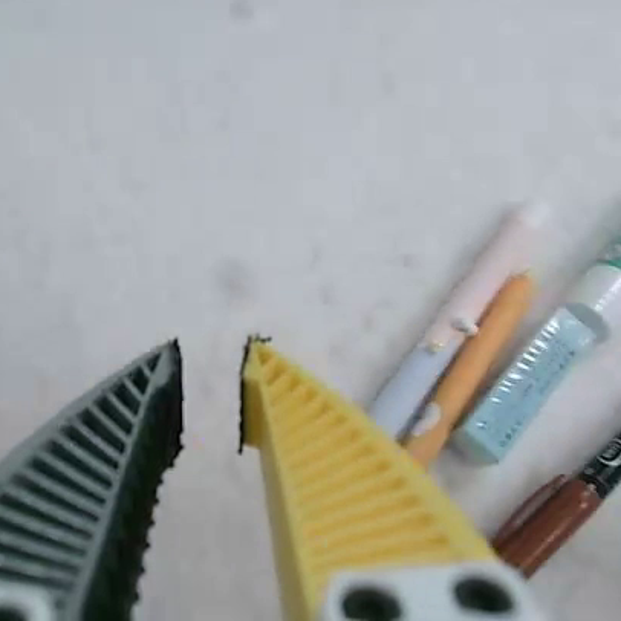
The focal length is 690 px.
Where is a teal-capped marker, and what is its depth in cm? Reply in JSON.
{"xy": [612, 288], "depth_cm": 24.5}
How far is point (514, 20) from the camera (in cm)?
30.3
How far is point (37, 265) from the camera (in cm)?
24.6
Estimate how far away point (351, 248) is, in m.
0.253
